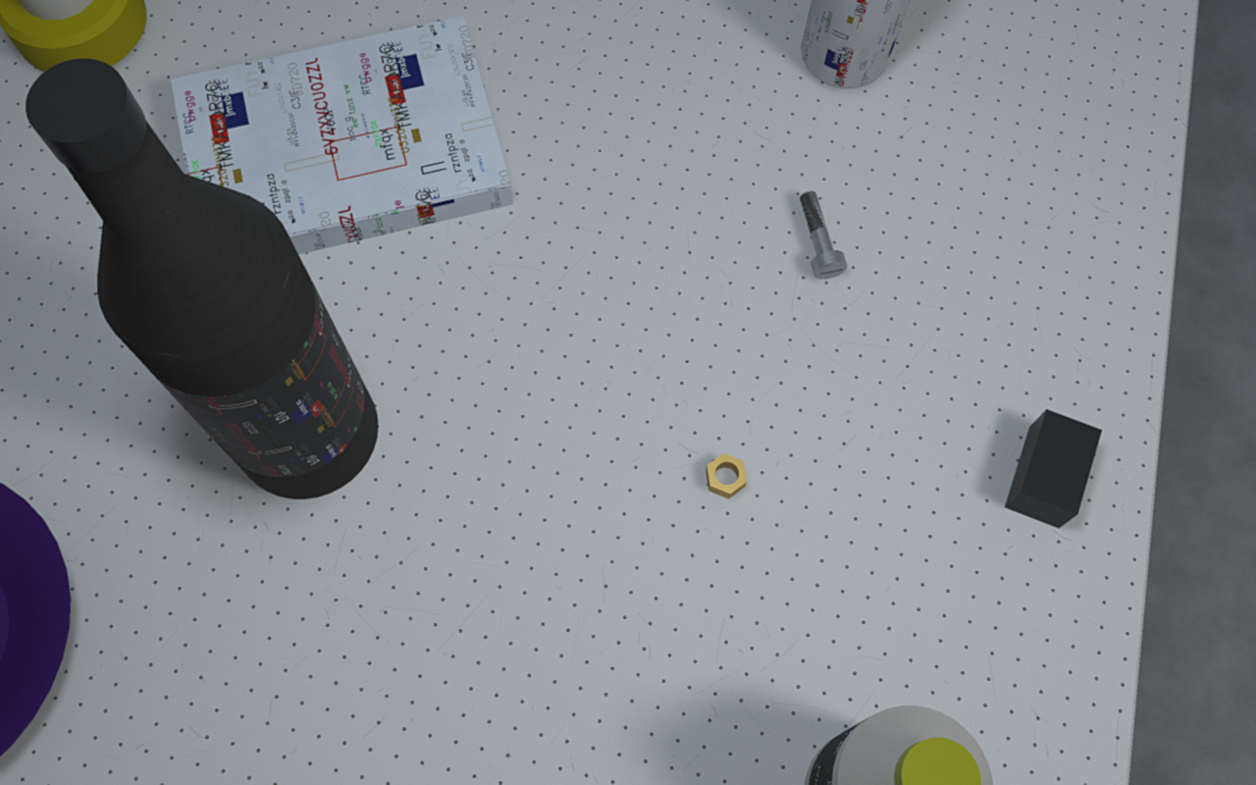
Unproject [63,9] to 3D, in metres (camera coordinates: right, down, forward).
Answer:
(-0.319, -0.217, 0.694)

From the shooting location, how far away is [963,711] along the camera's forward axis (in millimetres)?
603

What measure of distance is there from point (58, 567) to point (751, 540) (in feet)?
1.129

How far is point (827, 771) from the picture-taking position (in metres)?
0.527

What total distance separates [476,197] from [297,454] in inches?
7.41

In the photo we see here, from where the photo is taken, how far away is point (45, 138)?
1.200 ft

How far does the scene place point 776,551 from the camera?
2.068ft

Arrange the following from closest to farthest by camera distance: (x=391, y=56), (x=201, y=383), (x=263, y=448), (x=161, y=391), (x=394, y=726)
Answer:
(x=201, y=383)
(x=263, y=448)
(x=394, y=726)
(x=161, y=391)
(x=391, y=56)

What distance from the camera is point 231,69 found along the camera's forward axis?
0.705 m

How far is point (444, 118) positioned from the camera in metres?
0.695

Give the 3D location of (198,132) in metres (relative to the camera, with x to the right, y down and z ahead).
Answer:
(-0.241, -0.146, 0.689)

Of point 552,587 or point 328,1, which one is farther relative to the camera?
point 328,1

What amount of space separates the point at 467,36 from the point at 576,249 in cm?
14.4

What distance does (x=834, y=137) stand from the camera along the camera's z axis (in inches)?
28.35

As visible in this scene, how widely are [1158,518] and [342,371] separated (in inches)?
48.26

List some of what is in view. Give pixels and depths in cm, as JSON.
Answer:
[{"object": "block", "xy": [1053, 469], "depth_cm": 61.9}, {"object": "bolt", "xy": [821, 240], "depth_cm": 67.9}]

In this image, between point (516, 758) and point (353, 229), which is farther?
point (353, 229)

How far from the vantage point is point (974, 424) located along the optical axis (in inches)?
25.86
